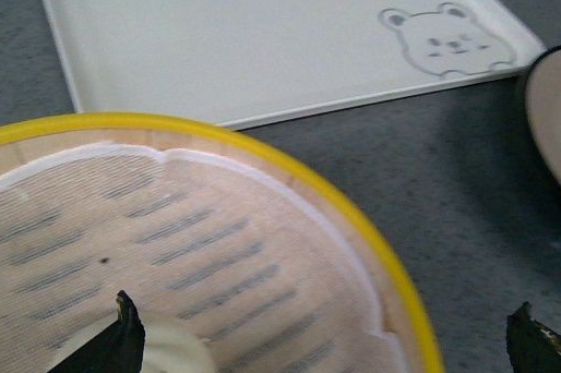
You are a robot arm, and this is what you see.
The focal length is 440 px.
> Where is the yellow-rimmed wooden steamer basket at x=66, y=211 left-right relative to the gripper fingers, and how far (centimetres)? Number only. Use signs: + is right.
-10.3
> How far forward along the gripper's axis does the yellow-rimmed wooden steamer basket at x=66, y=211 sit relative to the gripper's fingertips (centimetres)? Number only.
9.3
